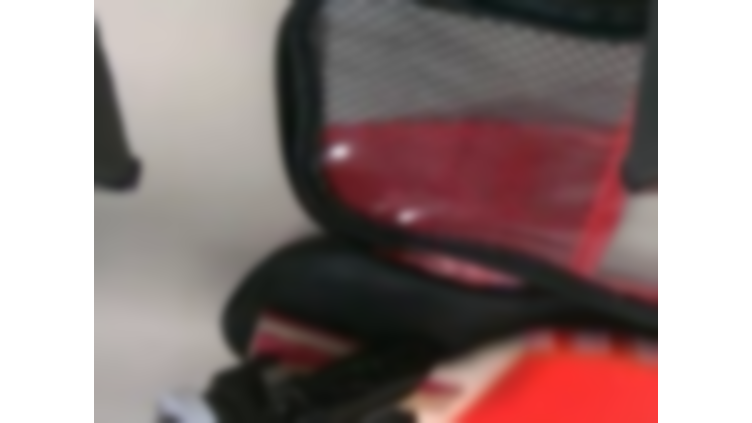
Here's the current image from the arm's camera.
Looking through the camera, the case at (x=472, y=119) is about 243 mm away.
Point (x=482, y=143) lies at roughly 250 mm from the camera.
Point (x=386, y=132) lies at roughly 249 mm from the camera.
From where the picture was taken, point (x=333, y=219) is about 273 mm away.
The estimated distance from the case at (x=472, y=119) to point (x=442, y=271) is 71 mm.
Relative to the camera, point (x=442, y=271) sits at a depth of 289 mm.
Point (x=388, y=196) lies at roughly 269 mm from the camera.
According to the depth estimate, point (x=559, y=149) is 249 mm from the camera.
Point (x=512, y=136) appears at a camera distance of 247 mm.
